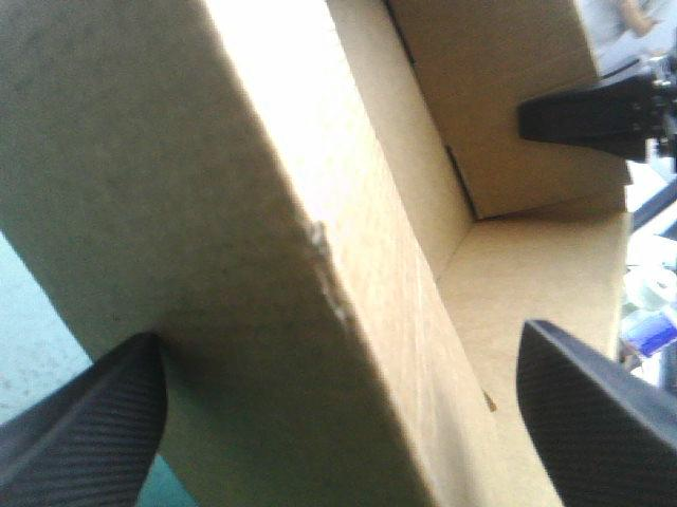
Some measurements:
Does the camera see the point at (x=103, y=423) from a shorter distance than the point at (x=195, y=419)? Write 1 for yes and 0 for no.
1

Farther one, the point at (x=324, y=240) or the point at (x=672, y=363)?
The point at (x=672, y=363)

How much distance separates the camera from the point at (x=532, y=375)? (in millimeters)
111 mm

